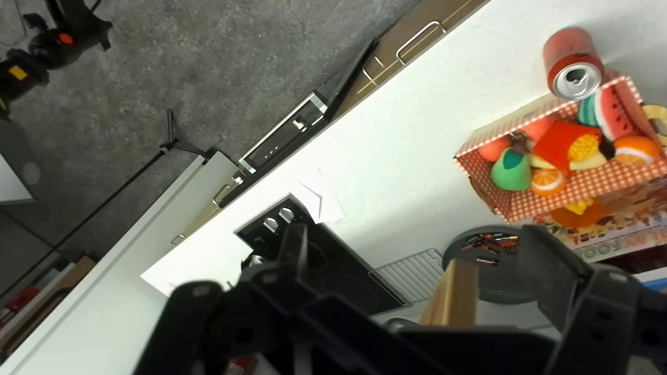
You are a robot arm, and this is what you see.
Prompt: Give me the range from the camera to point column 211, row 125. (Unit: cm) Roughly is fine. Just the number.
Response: 222

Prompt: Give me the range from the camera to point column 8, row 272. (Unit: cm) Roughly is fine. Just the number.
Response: 353

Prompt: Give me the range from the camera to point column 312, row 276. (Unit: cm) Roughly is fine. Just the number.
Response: 114

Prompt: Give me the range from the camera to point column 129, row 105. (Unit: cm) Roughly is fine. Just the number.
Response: 233

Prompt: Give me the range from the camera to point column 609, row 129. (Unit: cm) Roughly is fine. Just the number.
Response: 58

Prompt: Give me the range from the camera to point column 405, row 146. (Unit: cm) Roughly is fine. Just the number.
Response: 78

